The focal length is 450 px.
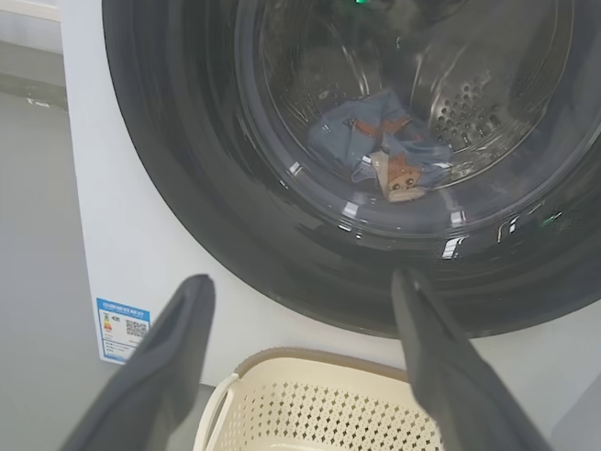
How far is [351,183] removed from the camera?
1.521 feet

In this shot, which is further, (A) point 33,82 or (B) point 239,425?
(A) point 33,82

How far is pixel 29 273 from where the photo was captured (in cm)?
75.5

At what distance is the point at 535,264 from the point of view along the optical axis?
0.375 metres

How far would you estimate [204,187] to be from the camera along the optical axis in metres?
0.403

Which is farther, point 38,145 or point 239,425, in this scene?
point 38,145

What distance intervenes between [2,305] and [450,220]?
66.7 cm

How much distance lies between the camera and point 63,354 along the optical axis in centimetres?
63.0

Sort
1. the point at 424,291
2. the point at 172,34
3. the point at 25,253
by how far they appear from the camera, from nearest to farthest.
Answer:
the point at 424,291 < the point at 172,34 < the point at 25,253

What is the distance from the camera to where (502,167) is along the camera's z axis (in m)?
0.406

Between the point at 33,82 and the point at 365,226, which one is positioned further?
the point at 33,82

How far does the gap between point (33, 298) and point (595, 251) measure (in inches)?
29.88

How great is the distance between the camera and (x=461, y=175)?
0.434 meters

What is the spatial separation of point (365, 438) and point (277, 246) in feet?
1.011

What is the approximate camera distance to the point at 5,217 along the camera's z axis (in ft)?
2.810

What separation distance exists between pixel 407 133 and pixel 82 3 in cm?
31.2

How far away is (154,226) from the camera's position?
18.49 inches

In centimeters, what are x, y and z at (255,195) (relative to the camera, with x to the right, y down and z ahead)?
(-3.9, -2.6, 40.7)

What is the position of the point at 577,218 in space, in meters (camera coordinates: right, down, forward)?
(0.229, -0.006, 0.354)

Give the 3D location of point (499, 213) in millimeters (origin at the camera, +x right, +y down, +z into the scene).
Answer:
(183, -10, 398)

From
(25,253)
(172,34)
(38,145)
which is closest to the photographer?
(172,34)

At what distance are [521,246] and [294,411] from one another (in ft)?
1.116

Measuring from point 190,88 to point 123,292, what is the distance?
27.1 centimetres
